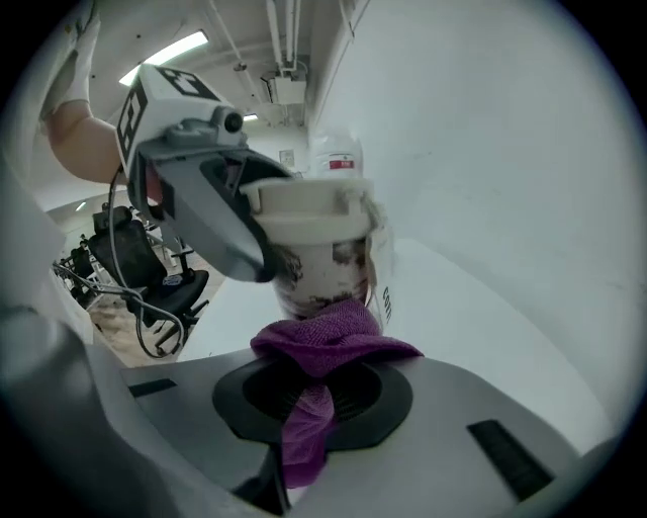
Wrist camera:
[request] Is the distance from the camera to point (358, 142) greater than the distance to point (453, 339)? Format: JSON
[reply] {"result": true}
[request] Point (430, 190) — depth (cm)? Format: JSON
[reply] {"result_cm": 42.9}
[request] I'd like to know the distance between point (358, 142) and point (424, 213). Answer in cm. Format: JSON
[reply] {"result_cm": 76.9}
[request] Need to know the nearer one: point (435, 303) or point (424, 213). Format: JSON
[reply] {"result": "point (435, 303)"}
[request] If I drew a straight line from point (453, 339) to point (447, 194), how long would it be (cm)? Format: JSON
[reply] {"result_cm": 40.5}
